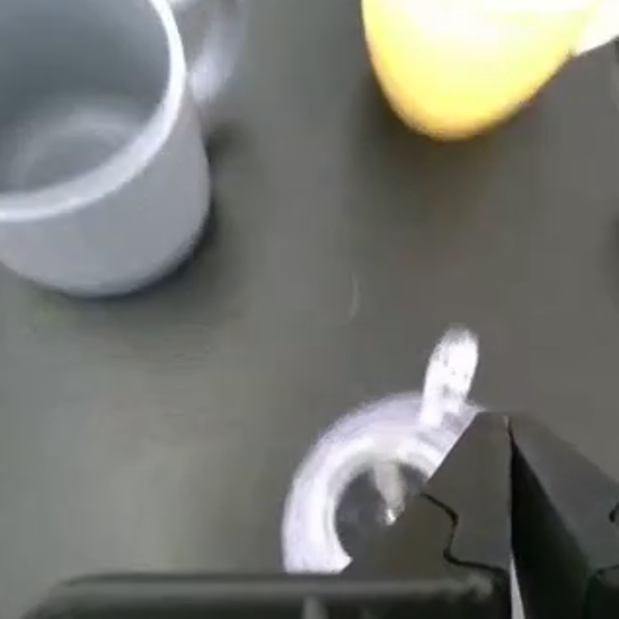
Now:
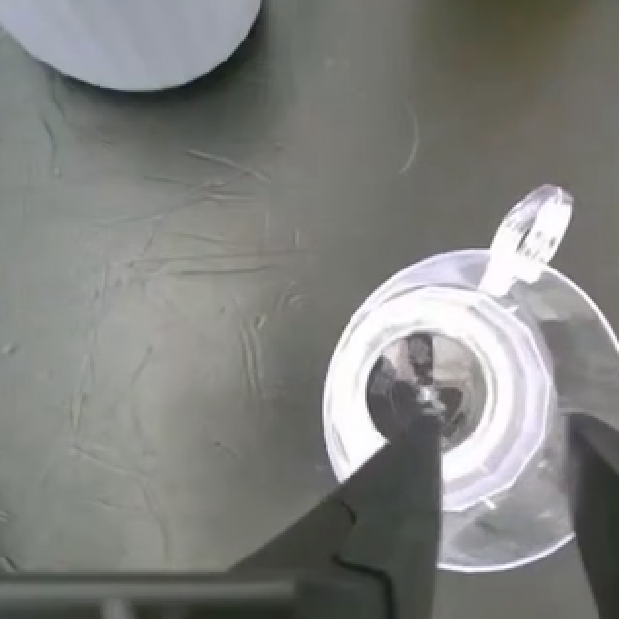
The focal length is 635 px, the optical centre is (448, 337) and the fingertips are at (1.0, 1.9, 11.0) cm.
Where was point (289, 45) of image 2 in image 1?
[239, 224]
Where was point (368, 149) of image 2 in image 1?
[313, 305]
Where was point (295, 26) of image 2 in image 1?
[241, 205]
